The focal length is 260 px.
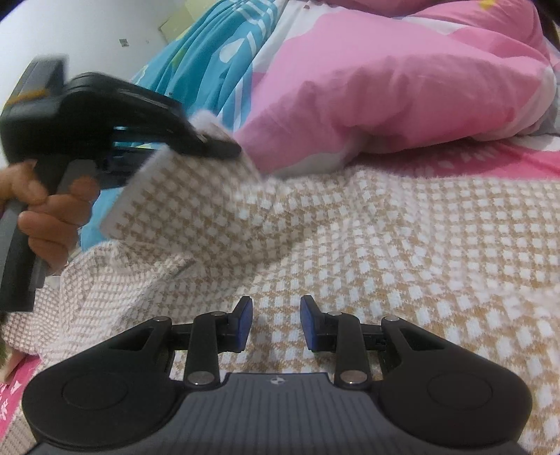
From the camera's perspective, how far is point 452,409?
0.04 m

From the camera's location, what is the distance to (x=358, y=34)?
0.22m

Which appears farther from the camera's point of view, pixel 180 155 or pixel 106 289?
pixel 106 289

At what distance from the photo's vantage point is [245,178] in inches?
8.24

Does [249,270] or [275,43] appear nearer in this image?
[249,270]

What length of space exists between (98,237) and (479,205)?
45.5 cm

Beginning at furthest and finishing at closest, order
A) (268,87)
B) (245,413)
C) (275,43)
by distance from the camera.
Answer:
(275,43) → (268,87) → (245,413)

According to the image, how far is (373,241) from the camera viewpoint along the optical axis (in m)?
0.16

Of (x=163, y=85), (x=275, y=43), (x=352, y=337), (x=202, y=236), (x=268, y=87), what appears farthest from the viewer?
(x=163, y=85)

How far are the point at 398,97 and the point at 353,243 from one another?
0.407ft

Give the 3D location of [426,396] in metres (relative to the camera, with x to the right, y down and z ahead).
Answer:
(0.035, 0.037, 0.048)

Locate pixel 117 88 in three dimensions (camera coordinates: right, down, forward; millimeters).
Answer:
(-99, -93, 117)

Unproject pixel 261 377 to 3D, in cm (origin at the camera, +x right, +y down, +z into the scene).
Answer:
(-0.5, 3.5, 6.2)

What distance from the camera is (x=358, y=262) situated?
0.512 ft

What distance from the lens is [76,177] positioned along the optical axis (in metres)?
0.14

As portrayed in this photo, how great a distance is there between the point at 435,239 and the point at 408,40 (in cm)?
20.9

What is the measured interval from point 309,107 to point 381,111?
59 millimetres

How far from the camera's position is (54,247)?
0.12 m

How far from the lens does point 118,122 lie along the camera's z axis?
133 millimetres

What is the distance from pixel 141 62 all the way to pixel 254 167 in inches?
72.13

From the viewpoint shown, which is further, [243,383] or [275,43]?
[275,43]

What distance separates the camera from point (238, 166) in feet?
0.67

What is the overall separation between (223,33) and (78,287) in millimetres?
499
